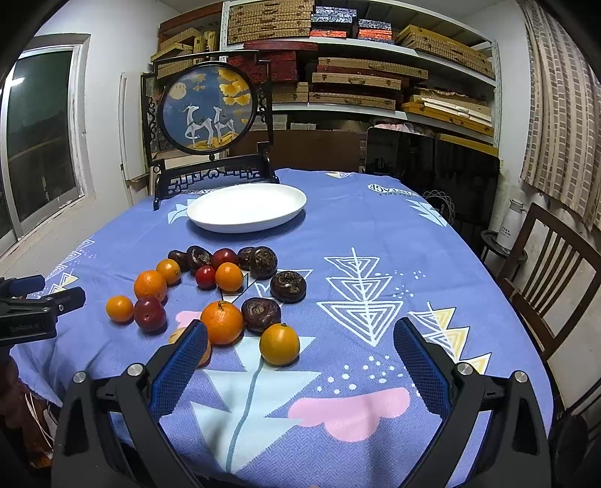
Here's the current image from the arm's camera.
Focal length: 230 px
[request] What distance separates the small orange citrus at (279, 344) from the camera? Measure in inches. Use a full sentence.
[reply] The distance between the lens and the small orange citrus at (279, 344) is 7.4 inches.
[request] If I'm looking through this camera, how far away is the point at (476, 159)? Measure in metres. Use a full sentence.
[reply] From the lens, the point at (476, 159) is about 1.093 metres away.
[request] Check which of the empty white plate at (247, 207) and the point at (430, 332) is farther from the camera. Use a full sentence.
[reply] Of the empty white plate at (247, 207) and the point at (430, 332), the more remote from the camera is the empty white plate at (247, 207).
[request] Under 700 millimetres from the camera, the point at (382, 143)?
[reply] no
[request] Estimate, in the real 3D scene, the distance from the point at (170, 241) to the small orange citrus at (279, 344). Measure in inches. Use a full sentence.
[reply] From the point at (170, 241) to the small orange citrus at (279, 344) it is 13.1 inches.
